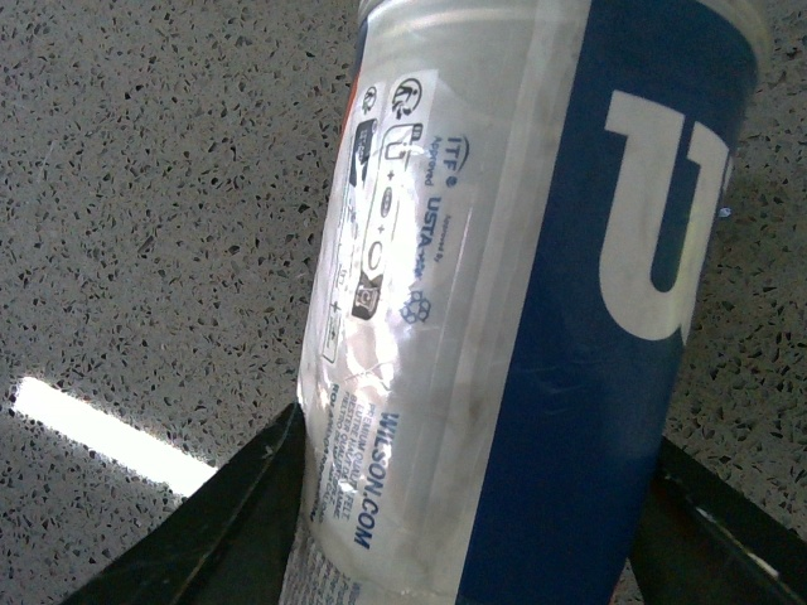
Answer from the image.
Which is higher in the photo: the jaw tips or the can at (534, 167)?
the can at (534, 167)

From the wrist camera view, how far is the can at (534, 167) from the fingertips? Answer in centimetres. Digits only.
5.4

